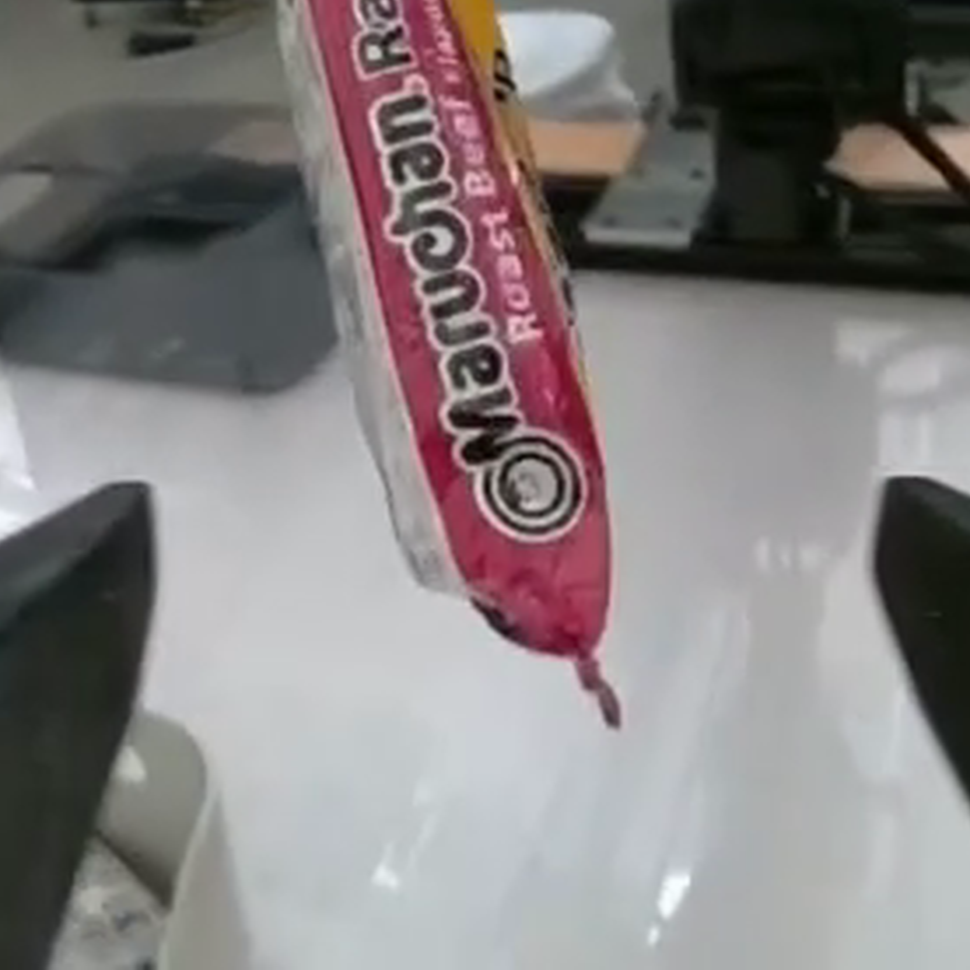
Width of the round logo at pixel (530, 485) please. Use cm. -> around 1.1 cm
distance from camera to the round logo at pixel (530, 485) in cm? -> around 12.8 cm
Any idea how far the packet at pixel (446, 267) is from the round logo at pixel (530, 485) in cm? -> around 2.9 cm
